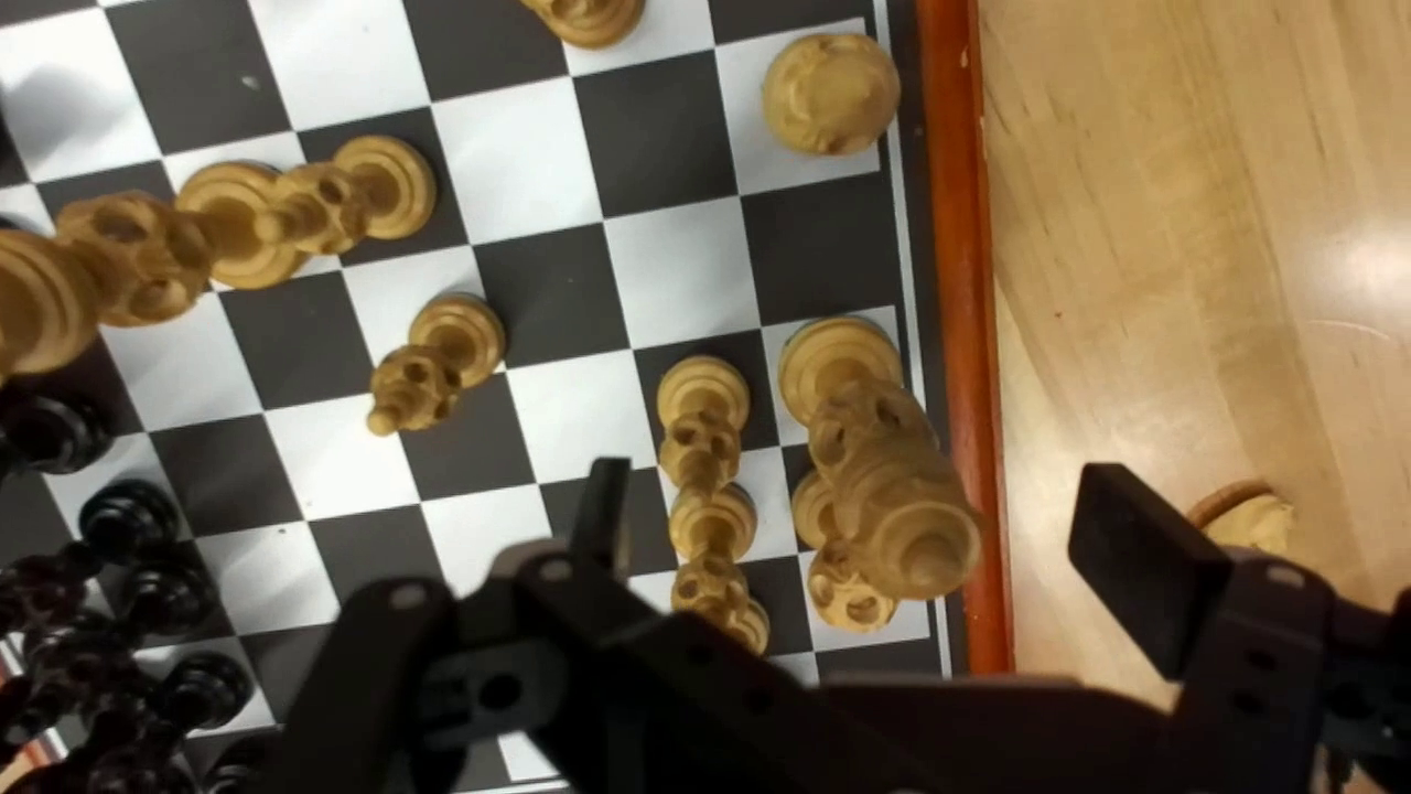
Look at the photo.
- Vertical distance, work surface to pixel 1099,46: 0 centimeters
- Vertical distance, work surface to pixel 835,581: 8 centimeters
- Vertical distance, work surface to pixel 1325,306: 0 centimeters
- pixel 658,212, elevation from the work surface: 2 centimeters
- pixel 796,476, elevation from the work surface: 2 centimeters
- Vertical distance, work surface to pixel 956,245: 2 centimeters
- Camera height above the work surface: 25 centimeters
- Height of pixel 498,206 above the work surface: 2 centimeters
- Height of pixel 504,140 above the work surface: 2 centimeters
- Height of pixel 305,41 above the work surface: 2 centimeters
